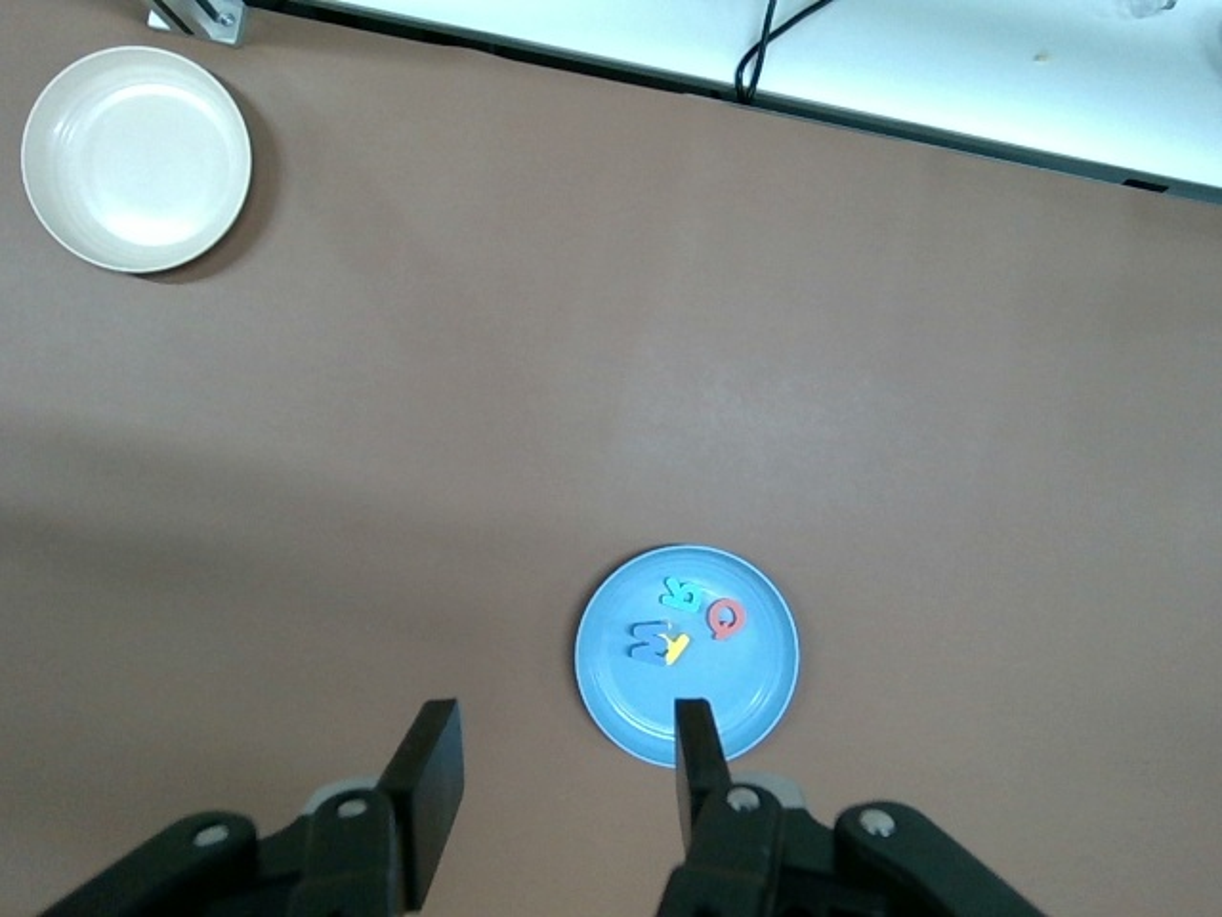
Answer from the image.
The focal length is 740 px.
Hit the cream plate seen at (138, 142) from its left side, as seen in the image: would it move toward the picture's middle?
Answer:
yes
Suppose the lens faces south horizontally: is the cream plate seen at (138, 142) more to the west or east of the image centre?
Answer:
east
